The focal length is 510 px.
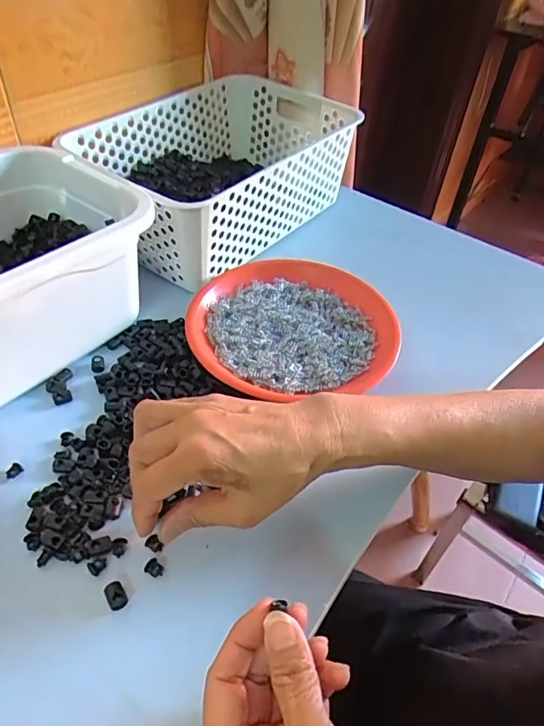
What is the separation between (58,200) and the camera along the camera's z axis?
1.632 ft

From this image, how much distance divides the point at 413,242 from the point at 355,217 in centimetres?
8.7

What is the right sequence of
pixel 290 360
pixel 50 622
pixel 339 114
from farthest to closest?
1. pixel 339 114
2. pixel 290 360
3. pixel 50 622

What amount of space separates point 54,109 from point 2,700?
0.499 meters

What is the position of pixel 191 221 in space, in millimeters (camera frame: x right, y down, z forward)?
(-72, -127, 458)

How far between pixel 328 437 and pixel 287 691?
13.7 cm

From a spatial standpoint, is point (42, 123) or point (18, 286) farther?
point (42, 123)

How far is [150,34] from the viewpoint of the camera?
56.3 centimetres

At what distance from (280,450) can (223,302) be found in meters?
0.228

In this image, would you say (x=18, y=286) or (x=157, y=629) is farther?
(x=18, y=286)

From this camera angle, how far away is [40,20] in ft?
1.506

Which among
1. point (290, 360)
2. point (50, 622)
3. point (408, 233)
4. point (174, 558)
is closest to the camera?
point (50, 622)

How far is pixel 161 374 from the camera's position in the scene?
439mm

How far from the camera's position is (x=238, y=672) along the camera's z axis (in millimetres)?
254

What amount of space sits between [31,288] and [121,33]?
1.129 ft

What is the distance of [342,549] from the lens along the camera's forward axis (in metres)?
0.350

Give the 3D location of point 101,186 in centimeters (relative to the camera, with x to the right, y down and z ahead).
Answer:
(-15.3, -15.8, 45.7)

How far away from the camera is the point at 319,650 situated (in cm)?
25.8

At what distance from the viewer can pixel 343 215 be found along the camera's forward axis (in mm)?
662

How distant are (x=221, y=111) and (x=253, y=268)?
0.268 metres

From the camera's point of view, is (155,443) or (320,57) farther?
(320,57)

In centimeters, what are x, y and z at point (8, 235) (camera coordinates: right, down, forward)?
(-26.0, -12.5, 50.4)

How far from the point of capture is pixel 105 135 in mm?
556
